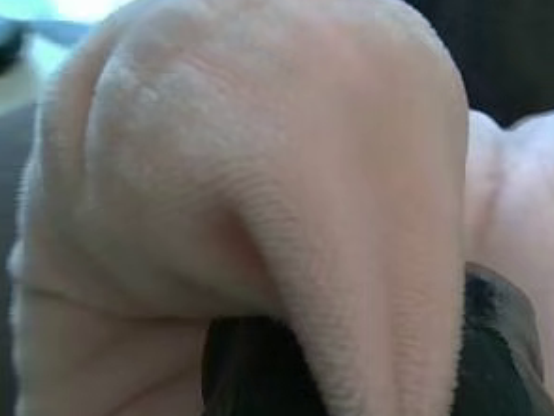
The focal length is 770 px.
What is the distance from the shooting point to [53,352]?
0.369 feet

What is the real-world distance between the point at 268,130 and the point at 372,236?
0.012 m

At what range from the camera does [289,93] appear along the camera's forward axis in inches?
2.58

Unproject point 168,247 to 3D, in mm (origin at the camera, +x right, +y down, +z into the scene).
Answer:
(-10, 4, 69)

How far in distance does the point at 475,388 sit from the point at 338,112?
0.026 m

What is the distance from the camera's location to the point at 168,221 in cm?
6.7

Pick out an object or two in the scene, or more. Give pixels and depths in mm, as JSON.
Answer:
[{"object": "pillow", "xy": [264, 144], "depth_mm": 62}]

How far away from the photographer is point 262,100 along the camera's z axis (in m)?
0.065

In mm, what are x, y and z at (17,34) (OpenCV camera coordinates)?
(-249, -167, 749)

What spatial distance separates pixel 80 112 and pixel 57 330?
0.044 m

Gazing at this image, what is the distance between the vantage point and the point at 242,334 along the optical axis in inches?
2.82

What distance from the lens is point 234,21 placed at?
7.1 centimetres

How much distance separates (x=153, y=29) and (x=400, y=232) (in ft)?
0.098

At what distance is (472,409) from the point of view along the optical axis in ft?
0.194

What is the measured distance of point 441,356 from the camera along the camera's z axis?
0.202 ft
